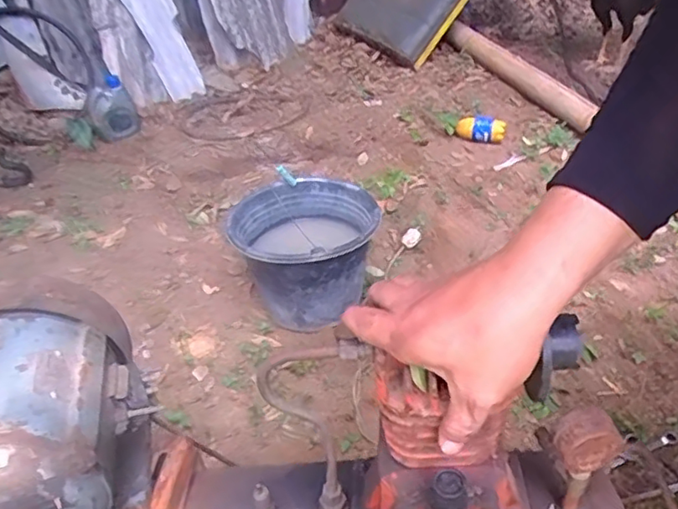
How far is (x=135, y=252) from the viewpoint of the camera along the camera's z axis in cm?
140.7

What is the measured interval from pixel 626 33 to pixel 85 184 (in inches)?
62.50

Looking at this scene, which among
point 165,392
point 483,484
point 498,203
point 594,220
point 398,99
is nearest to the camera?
point 594,220

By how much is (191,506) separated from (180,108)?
1.589m

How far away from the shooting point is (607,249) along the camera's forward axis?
34.3cm

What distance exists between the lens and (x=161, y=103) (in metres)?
1.965

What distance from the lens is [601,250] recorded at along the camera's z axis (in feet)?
1.122

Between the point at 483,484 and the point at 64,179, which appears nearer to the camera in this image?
the point at 483,484

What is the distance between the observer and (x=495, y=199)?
1462 millimetres

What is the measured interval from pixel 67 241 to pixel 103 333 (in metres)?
0.957

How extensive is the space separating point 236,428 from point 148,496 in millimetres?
466

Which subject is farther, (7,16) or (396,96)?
(396,96)

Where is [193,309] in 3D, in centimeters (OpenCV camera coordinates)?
(-29.8, 11.3, 124.2)

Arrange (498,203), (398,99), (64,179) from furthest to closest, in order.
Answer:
(398,99) > (64,179) > (498,203)

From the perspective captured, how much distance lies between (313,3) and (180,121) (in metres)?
0.675

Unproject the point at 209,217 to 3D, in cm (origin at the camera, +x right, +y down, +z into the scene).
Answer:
(-31.8, -8.8, 150.0)

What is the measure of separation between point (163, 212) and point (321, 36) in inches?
42.54

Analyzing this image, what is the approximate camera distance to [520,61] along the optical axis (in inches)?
75.50

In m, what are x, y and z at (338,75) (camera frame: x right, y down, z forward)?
(-0.002, -0.594, 2.071)

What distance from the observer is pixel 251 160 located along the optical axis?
5.566 feet

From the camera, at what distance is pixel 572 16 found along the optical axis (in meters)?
2.121

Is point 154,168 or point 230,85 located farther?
point 230,85

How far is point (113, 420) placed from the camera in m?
0.507
